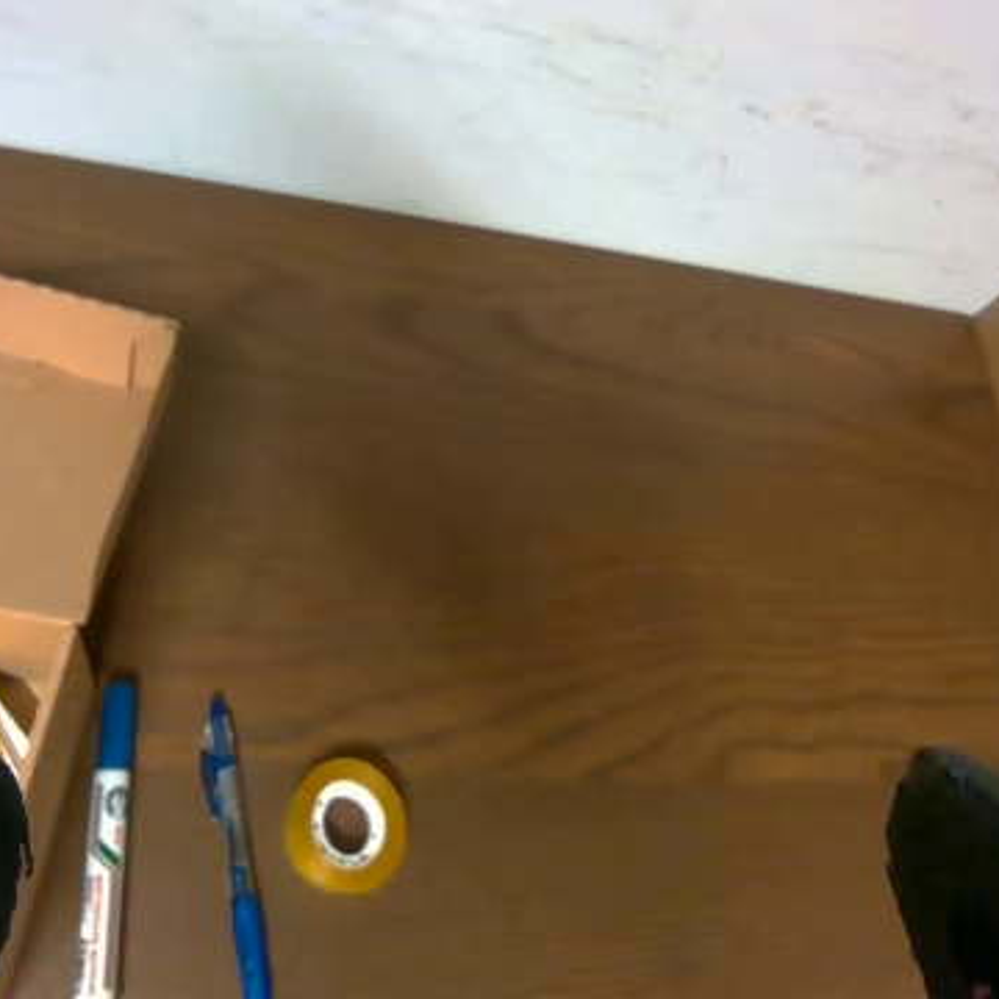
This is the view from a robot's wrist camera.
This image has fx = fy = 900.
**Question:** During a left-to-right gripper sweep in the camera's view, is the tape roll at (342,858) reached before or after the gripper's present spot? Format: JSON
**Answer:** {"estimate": "before"}

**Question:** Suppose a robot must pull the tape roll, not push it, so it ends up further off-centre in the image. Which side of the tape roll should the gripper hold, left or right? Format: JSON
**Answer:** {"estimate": "left"}

